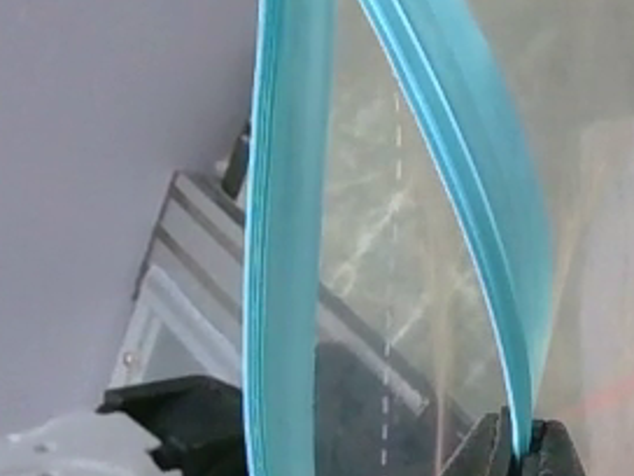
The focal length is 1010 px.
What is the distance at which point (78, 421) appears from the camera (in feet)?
1.327

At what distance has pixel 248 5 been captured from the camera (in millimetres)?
674

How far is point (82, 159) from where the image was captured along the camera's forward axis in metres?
0.677

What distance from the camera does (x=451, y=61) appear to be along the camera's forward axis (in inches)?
5.01

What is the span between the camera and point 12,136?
25.55 inches

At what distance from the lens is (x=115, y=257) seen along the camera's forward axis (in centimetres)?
71.9

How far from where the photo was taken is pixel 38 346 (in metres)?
0.722

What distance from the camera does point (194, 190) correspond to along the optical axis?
27.32 inches

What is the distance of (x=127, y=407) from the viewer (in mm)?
419
